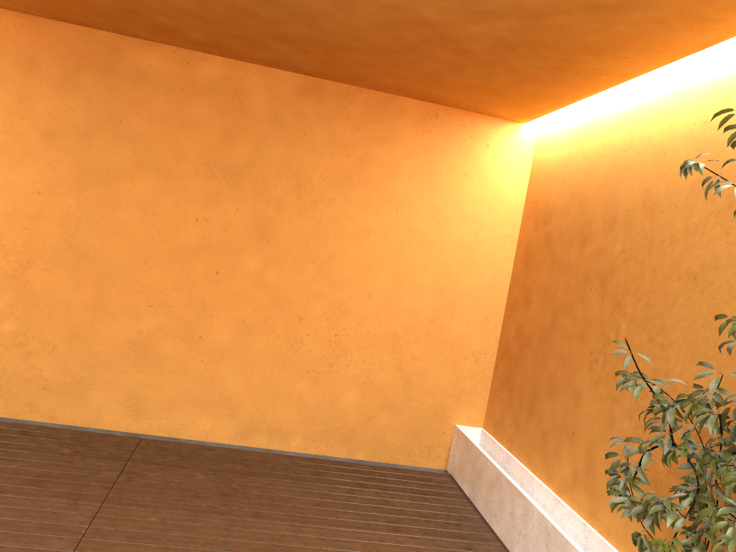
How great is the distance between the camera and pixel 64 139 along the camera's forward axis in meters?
4.77

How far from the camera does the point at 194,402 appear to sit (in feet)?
16.6

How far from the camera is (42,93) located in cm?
473

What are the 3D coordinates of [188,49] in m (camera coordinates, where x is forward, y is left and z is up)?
(4.87, 1.37, 1.73)

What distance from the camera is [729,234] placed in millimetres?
2947

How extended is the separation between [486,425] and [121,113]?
12.6 ft

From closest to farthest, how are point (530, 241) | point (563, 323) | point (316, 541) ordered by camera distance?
1. point (316, 541)
2. point (563, 323)
3. point (530, 241)

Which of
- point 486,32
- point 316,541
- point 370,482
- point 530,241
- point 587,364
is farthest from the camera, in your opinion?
point 530,241

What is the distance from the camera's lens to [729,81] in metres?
3.12

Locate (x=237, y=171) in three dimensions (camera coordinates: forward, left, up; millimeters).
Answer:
(4987, 1021, 818)

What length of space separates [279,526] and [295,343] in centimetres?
164

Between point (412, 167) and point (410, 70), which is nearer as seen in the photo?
point (410, 70)

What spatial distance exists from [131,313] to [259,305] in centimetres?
98

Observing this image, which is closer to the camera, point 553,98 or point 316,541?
point 316,541

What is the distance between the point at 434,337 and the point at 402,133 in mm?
1702

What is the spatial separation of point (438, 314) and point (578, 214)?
147cm

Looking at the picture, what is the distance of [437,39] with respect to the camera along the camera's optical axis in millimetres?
3688

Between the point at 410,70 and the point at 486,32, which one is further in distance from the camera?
the point at 410,70

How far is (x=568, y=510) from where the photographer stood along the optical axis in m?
3.88

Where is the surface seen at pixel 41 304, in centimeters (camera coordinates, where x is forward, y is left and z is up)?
(483, 247, -22)

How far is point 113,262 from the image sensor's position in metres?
4.89

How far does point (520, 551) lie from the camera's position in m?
3.90

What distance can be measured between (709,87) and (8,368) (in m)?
5.02
